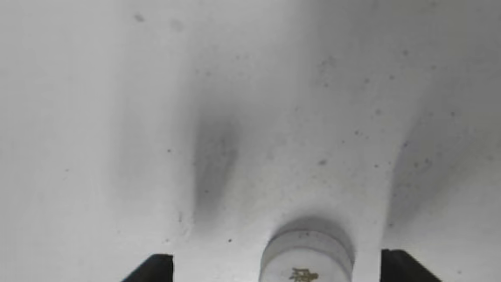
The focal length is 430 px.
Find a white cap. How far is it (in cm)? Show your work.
Position in the image: (306, 266)
Edges: (260, 276), (350, 279)
Apparent size = sqrt((350 - 260)^2 + (279 - 276)^2) = 90 px
Real size ≈ 2.7 cm
Distance from the camera = focal length * real size / apparent size = 430 * 2.7 / 90 = 12.9 cm
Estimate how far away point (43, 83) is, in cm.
12.8
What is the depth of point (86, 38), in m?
0.121
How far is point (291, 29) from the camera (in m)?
0.113
